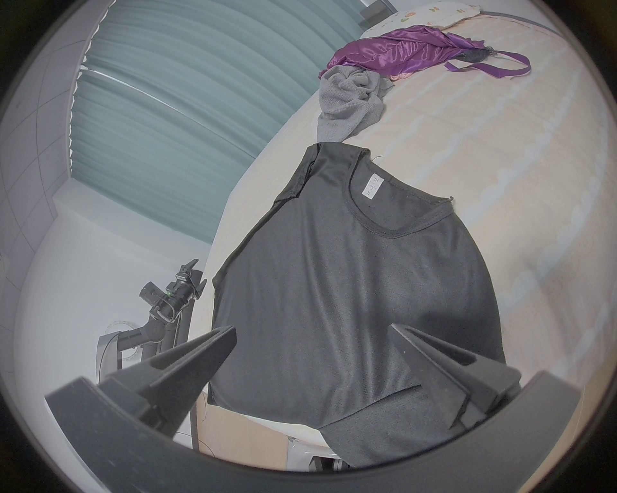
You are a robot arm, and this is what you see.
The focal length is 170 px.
Prompt: Is pixel 218,207 farther from the camera than pixel 308,332, or is it the other way around?
Response: pixel 218,207

Prompt: Please verify whether the lens is less than 70 cm from pixel 218,109. Write 1 for yes and 0 for no.
Response: 0

Prompt: Tell me the distance between pixel 218,207 and pixel 290,382.
Response: 216.8 cm

Prompt: Please tell me whether pixel 238,115 or pixel 335,321 is farther from the camera.
Response: pixel 238,115

Prompt: How far into the scene is pixel 181,252, counting from the camera?
Response: 204.6 cm

